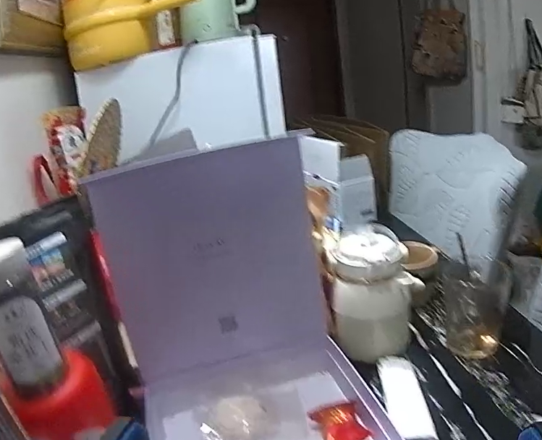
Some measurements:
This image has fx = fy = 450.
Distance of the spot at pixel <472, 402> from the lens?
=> about 41.9 centimetres
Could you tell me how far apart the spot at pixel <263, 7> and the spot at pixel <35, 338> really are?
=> about 388.6 centimetres
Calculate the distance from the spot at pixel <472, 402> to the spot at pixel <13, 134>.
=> about 90.0 centimetres
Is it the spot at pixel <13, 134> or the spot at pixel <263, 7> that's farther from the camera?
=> the spot at pixel <263, 7>
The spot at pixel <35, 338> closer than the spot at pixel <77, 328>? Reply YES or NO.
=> YES
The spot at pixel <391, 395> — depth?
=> about 43.1 centimetres
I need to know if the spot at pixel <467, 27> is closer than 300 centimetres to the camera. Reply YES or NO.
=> YES
